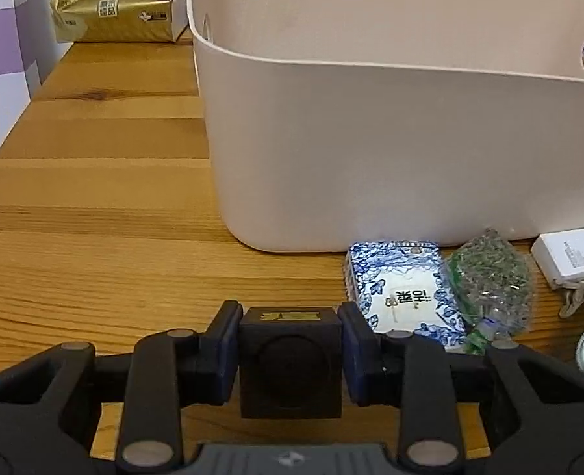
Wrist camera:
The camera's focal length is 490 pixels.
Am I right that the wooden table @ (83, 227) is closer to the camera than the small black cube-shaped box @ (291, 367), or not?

no

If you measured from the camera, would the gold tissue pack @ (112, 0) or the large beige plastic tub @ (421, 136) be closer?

the large beige plastic tub

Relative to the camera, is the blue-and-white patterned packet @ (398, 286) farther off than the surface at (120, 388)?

yes

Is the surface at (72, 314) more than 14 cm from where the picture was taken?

yes

